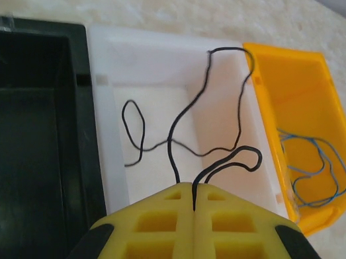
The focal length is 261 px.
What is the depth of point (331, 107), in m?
0.27
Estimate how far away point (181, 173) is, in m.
0.23
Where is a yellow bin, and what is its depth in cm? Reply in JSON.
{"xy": [286, 53], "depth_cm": 24.2}
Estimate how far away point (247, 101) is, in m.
0.20
